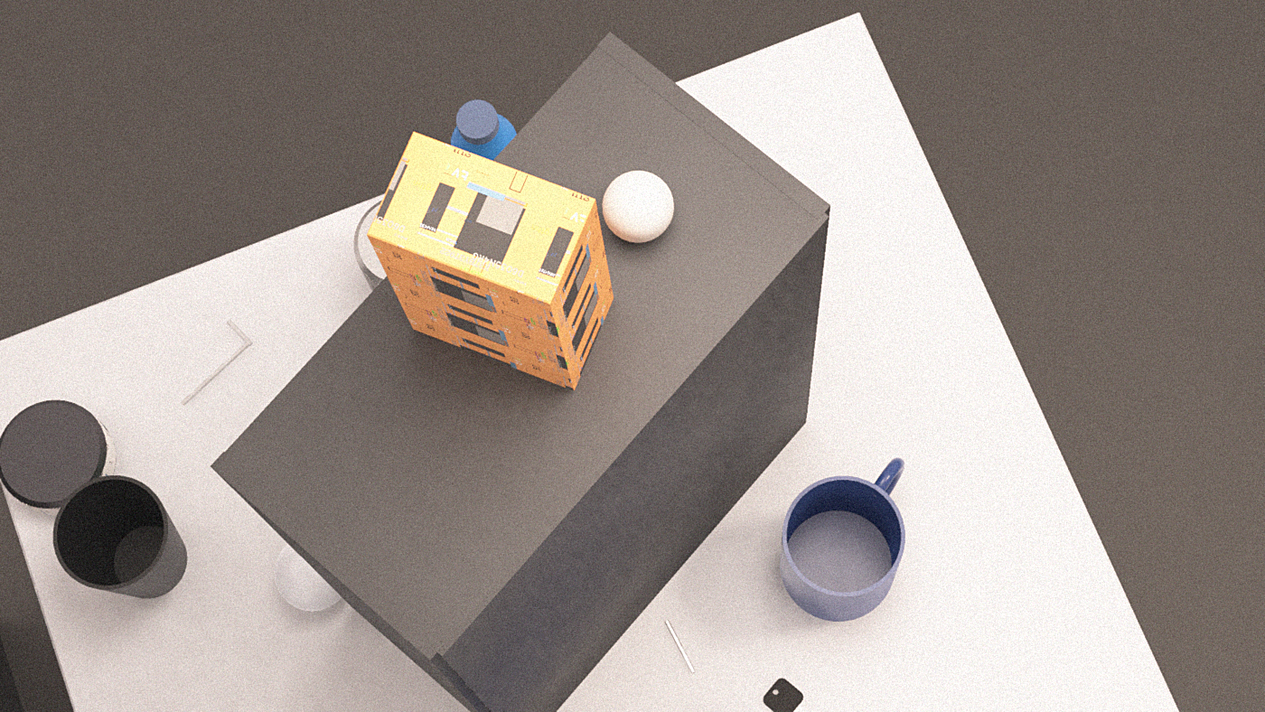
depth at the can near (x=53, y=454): 5.7 ft
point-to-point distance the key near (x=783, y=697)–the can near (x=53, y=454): 1.9 ft
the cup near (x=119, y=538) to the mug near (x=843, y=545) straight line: 1.8 ft
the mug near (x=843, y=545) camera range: 5.7 ft
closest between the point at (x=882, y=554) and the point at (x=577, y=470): the point at (x=577, y=470)
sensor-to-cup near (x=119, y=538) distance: 5.7 ft
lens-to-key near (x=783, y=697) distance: 5.6 ft
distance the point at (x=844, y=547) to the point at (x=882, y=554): 0.1 ft
